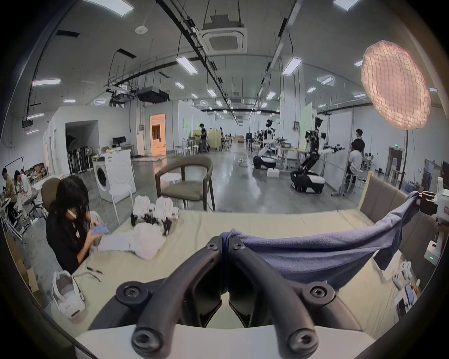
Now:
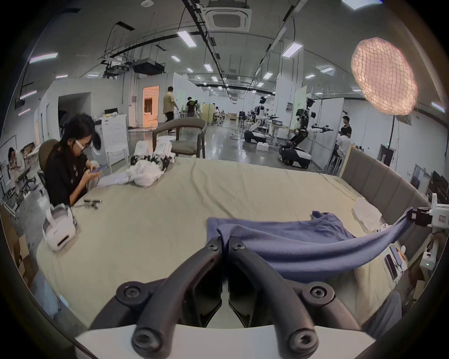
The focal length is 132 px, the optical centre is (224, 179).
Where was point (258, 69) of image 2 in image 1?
[260, 89]
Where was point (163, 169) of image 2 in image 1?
[165, 232]
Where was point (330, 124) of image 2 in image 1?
[341, 142]
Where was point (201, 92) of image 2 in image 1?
[207, 116]
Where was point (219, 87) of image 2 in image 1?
[225, 111]
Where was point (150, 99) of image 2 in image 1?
[158, 126]
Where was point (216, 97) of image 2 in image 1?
[222, 120]
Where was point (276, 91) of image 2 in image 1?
[281, 109]
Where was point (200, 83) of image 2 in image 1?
[205, 108]
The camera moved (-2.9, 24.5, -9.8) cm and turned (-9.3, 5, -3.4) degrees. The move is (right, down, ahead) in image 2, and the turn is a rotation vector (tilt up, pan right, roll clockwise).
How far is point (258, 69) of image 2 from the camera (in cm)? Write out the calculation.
Same point in image 1: (260, 89)
Lens distortion: too large to triangulate
Depth ≈ 545.5 cm
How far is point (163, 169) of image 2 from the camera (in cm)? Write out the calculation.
Same point in image 1: (165, 232)
Lens distortion: too large to triangulate
Depth ≈ 79.8 cm
